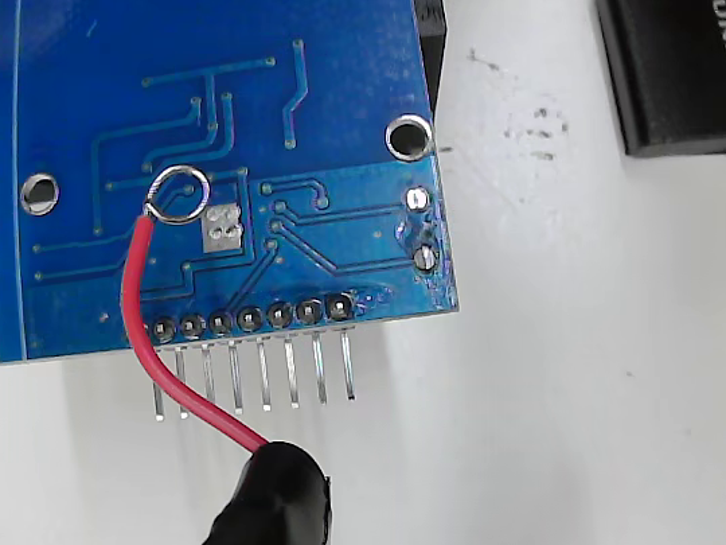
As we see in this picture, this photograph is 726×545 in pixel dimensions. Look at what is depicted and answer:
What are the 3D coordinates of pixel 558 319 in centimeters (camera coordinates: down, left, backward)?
(1.2, -5.1, -23.8)

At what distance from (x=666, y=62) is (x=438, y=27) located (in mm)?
92

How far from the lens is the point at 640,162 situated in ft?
0.798

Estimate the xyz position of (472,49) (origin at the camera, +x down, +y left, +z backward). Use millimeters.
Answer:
(-62, -30, -251)

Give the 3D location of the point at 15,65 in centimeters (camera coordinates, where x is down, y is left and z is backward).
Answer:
(-4.2, 7.1, -17.1)

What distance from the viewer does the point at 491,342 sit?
9.35 inches

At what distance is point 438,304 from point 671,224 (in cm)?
10.9

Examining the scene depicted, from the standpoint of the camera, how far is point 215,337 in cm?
16.1

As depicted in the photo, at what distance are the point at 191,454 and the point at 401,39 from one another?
0.125 meters

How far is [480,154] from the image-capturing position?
0.805 feet

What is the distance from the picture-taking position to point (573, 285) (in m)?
0.239

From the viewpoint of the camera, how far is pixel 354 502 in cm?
23.2

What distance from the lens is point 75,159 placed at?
16.7cm

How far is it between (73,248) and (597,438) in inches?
5.57

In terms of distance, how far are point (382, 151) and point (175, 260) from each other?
42 mm

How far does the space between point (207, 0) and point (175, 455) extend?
0.122 m

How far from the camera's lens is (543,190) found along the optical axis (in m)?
0.243

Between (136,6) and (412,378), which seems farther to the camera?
(412,378)

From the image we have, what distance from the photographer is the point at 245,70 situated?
0.551 feet

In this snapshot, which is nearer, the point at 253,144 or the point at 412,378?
the point at 253,144

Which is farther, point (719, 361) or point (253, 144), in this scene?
point (719, 361)
